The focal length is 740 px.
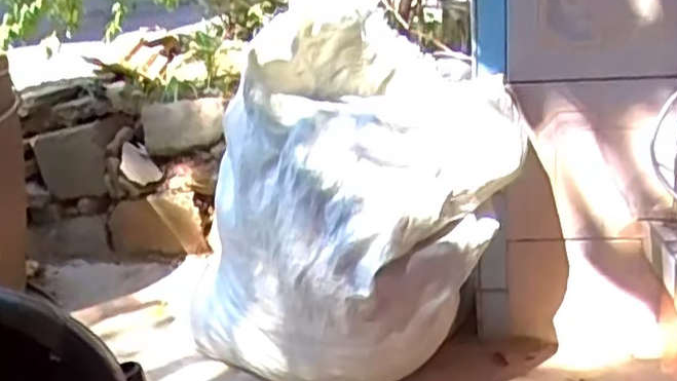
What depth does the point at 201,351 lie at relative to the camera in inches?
58.30

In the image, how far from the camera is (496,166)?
47.09 inches

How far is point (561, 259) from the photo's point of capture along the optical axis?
140.7cm

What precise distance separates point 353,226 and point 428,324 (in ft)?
0.73

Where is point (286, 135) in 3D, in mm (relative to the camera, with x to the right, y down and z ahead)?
(-84, -89, 1188)

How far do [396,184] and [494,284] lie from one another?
0.40 metres

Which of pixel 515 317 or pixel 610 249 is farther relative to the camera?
pixel 515 317

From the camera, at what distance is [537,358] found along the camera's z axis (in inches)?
55.60

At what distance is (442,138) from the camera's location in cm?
121.3

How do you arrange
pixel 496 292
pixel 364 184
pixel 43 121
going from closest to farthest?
pixel 364 184, pixel 496 292, pixel 43 121

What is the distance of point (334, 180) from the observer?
1.16 m

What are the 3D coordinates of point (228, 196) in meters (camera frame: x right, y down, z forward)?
(-0.186, 0.010, 1.249)

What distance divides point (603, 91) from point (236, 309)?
2.443ft

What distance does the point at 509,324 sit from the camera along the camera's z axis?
58.37 inches

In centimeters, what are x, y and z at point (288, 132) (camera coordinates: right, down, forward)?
(-8.2, -9.4, 120.1)

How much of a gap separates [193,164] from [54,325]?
5.366 ft

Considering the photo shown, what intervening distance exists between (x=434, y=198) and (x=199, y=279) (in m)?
0.82

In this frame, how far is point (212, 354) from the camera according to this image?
1458 mm

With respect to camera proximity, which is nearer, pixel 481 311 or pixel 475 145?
pixel 475 145

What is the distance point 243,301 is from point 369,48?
1.776 feet

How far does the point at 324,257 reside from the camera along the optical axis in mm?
1156

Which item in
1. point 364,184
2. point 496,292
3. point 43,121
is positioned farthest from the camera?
point 43,121
